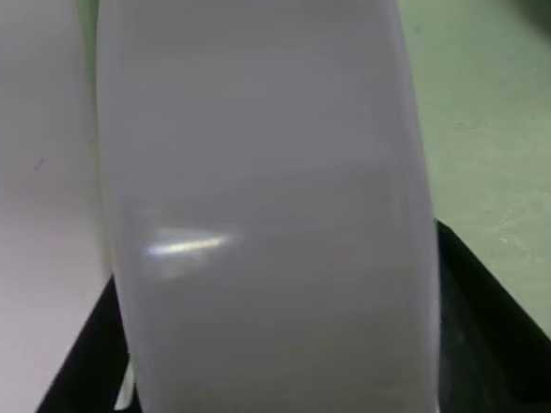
the white roll at (x=267, y=212) camera distance	7.8 centimeters.
the surface at (x=38, y=21) camera distance	16.0 centimeters.
the surface at (x=235, y=334) camera distance	8.0 centimeters.
the surface at (x=21, y=243) camera distance	17.7 centimeters.
the surface at (x=259, y=306) camera distance	7.9 centimeters.
the surface at (x=474, y=18) camera distance	15.8 centimeters.
